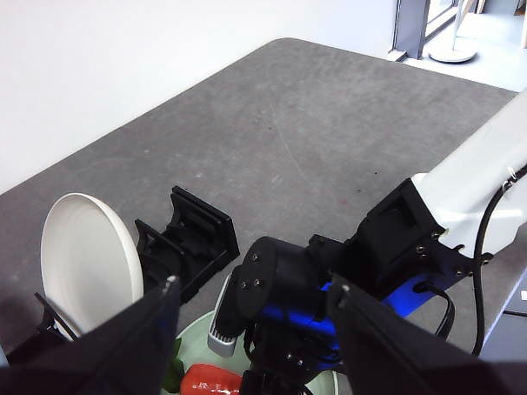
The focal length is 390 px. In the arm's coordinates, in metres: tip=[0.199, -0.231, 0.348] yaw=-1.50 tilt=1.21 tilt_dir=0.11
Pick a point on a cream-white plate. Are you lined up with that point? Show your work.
Cream-white plate: at (88, 261)
Going straight down, the gripper lands: below the picture
Error right in the picture ≈ -0.237 m
Error up in the picture ≈ 0.250 m
Picture right, in the arm's axes = (cos(yaw), sin(yaw)) = (cos(-1.50), sin(-1.50)) = (0.071, -0.997)
Picture up, in the arm's axes = (-sin(yaw), cos(yaw)) = (0.997, 0.071)
Move = error right × picture right + error up × picture up = -0.237 × (0.071, -0.997) + 0.250 × (0.997, 0.071) = (0.232, 0.254) m
Goal = tip + move = (0.199, -0.231) + (0.232, 0.254) = (0.431, 0.023) m
Length of the move = √(0.232² + 0.254²) = 0.344 m
Lined up (within 0.02 m)? 0.344 ≥ 0.02, so no
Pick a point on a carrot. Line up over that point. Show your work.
Carrot: at (210, 385)
Going straight down, the gripper lands: below the picture
Error right in the picture ≈ -0.076 m
Error up in the picture ≈ 0.097 m
Picture right, in the arm's axes = (cos(yaw), sin(yaw)) = (cos(-1.50), sin(-1.50)) = (0.071, -0.997)
Picture up, in the arm's axes = (-sin(yaw), cos(yaw)) = (0.997, 0.071)
Move = error right × picture right + error up × picture up = -0.076 × (0.071, -0.997) + 0.097 × (0.997, 0.071) = (0.091, 0.083) m
Goal = tip + move = (0.199, -0.231) + (0.091, 0.083) = (0.290, -0.148) m
Length of the move = √(0.091² + 0.083²) = 0.123 m
Lined up already (within 0.02 m)? 0.123 ≥ 0.02, so no
